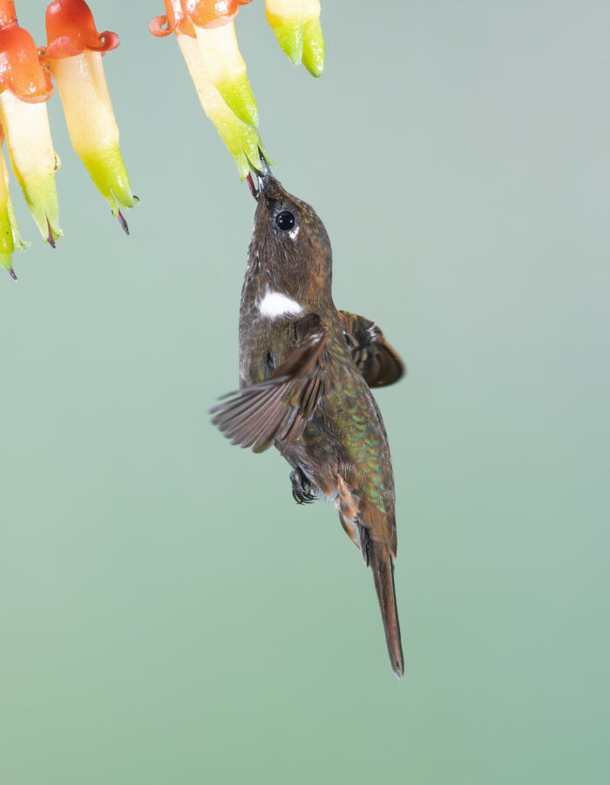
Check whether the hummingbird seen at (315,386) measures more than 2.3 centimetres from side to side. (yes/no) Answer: yes
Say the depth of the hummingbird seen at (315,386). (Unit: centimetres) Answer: around 23 centimetres
